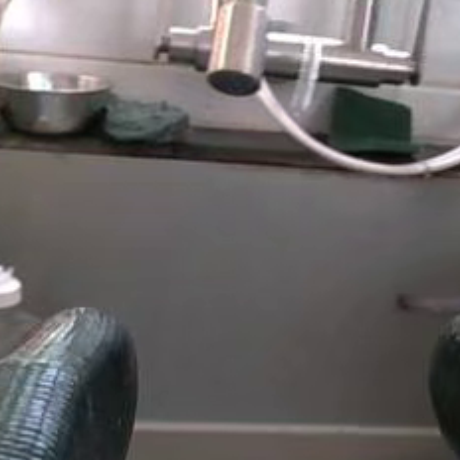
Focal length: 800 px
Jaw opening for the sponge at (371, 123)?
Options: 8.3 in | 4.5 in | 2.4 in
2.4 in
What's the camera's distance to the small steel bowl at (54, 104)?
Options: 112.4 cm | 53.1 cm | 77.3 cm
53.1 cm
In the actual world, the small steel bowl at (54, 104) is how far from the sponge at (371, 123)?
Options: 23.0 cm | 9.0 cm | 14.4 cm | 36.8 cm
23.0 cm
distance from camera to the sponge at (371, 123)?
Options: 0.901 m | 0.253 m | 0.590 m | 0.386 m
0.590 m
